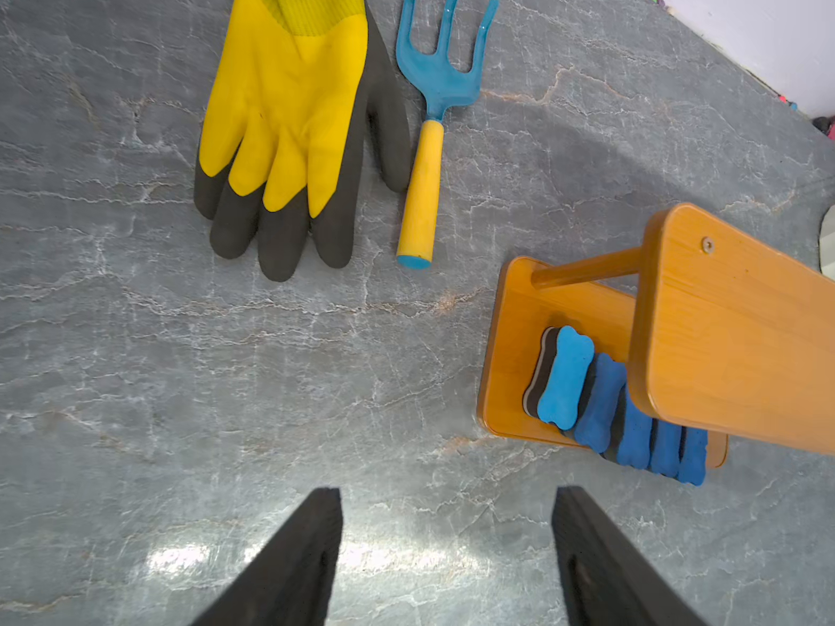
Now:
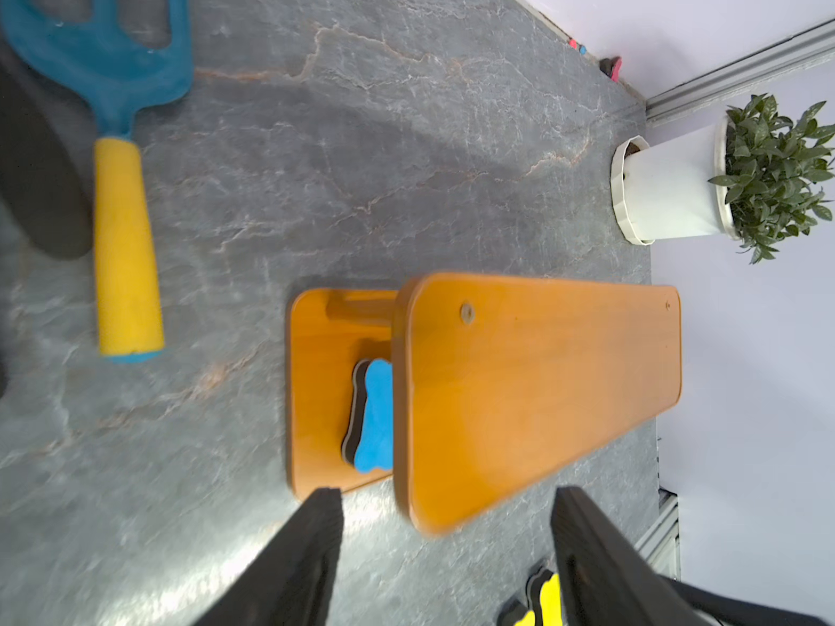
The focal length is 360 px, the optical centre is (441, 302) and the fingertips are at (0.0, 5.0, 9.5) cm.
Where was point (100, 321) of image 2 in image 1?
[403, 232]
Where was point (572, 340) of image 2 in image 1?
[797, 321]
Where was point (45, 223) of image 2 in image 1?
[393, 163]
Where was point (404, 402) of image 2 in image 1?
[652, 291]
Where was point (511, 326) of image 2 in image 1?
[741, 275]
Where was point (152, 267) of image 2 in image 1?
[436, 206]
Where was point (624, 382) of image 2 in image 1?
out of view
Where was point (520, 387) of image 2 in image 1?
[743, 335]
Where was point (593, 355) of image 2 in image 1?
[818, 350]
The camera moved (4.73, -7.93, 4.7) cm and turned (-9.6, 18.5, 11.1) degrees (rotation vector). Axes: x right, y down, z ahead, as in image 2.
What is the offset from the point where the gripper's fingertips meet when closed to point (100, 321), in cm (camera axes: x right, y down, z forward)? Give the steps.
Same point in image 1: (403, 232)
Lens distortion: small
Corrected for the turn = (403, 232) rotated by (9.6, -18.5, -11.1) degrees = (250, 178)
Disparity in x = 250 - 100 = 150 px
Pixels from centre = 250 - 441 = -191 px
Depth = (focal length · move right - pixels from centre · move ahead) / disparity = (360 · 4.73 - (-191) · 4.7) / 150 = (1702.8 - (-897.7)) / 150 = 2600.5 / 150 = 17.3 cm
Right of the camera = (x - centre x) · depth / focal length = (100 - 441) · 17.3 / 360 = -16.4 cm
Down from the camera = (y - centre y) · depth / focal length = (321 - 302) · 17.3 / 360 = 0.9 cm
From the fingertips = (right, down, depth) - fingertips = (-16.4, 0.9, 17.3) - (0.0, 5.0, 9.5) = (-16.4, -4.1, 7.8) cm
Is that point where the fingertips would close? no
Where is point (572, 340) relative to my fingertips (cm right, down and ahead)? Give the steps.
Same point in image 1: (797, 321)
Lens distortion: small
Corrected for the turn = (797, 321) rotated by (9.6, -18.5, -11.1) degrees = (615, 217)
Disparity in y = 217 - 340 = -123 px
Pixels from centre = 217 - 302 = -85 px
Depth = (focal length · move down - pixels from centre · move ahead) / disparity = (360 · (-7.93) - (-85) · 4.7) / (-123) = (-2854.8 - (-399.5)) / (-123) = -2455.3 / (-123) = 20.0 cm
Right of the camera ≈ 7.2 cm
Down from the camera ≈ 1.9 cm
From the fingertips = (right, down, depth) - fingertips = (7.2, 1.9, 20.0) - (0.0, 5.0, 9.5) = (7.2, -3.1, 10.5) cm
Is that point where the fingertips would close? no
